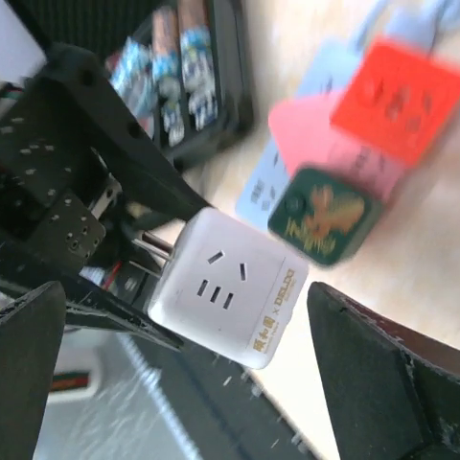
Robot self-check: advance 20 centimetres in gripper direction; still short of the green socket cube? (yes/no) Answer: No
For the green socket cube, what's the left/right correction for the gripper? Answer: Right: 8.8 centimetres
